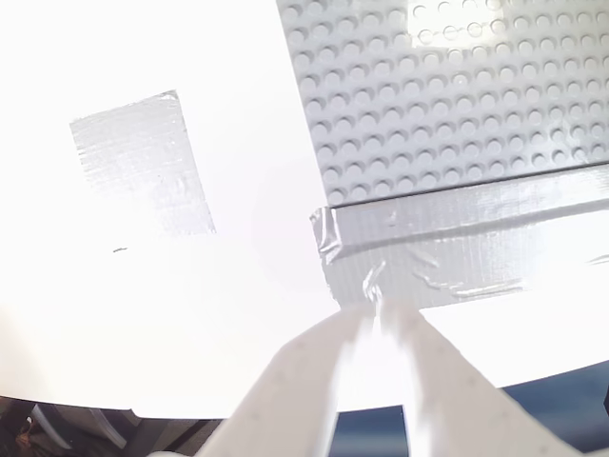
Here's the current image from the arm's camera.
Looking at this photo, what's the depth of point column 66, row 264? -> 22.0 cm
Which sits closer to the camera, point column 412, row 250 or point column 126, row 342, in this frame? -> Point column 412, row 250
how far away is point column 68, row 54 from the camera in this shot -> 17.8 cm
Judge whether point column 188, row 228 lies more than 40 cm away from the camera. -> No
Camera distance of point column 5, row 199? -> 21.1 cm
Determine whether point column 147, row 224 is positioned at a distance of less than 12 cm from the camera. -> No
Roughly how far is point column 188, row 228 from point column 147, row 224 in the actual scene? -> 1.9 cm
